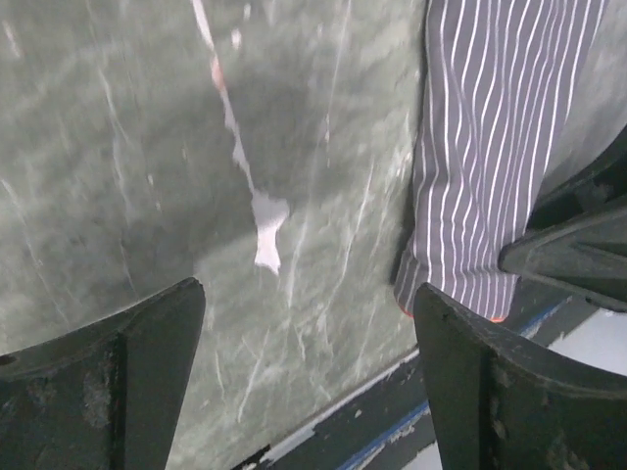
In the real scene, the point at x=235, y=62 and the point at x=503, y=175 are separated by 0.143 m, point to point.
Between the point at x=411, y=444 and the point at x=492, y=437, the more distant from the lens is the point at x=411, y=444.
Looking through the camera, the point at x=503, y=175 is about 0.209 m away.
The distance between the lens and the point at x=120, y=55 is 0.119 m.
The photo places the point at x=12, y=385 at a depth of 0.060 m.
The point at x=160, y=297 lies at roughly 0.122 m from the camera.
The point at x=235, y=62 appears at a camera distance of 0.136 m.
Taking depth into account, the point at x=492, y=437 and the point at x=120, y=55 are 0.131 m apart.
